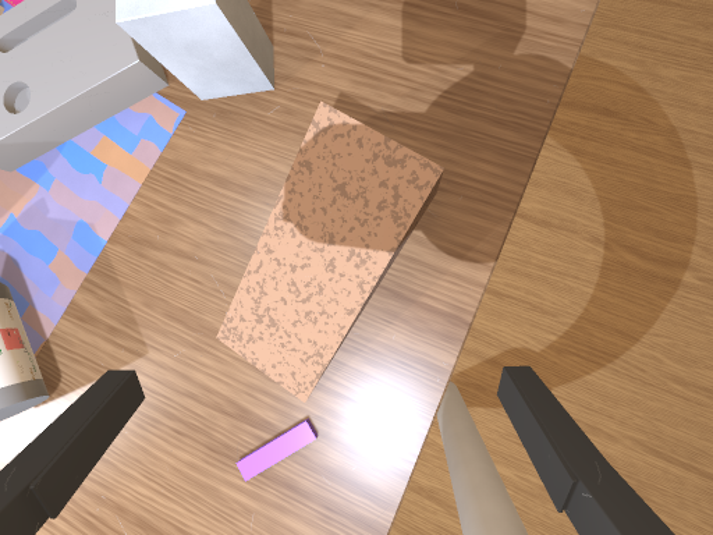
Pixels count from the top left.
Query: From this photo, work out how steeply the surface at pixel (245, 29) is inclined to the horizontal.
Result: approx. 90 deg
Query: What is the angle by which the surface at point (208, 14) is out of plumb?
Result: approx. 0 deg
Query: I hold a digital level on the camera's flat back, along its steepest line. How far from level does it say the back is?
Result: approx. 10 deg
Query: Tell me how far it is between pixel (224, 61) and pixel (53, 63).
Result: approx. 0.158 m
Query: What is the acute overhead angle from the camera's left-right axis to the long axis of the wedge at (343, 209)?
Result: approx. 58 deg
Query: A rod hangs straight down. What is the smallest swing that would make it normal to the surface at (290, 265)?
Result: approx. 15 deg
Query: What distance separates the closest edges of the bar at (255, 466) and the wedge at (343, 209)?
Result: approx. 0.011 m
